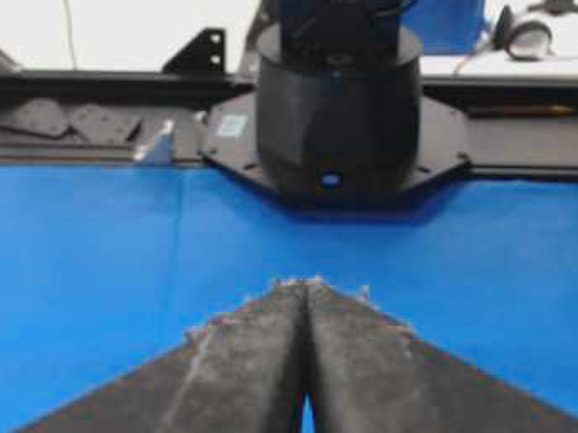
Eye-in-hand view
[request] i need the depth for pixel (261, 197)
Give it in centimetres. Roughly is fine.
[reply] 60 cm
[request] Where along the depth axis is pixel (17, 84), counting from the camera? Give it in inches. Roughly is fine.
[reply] 29 in
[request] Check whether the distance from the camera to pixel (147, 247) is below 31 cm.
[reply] No
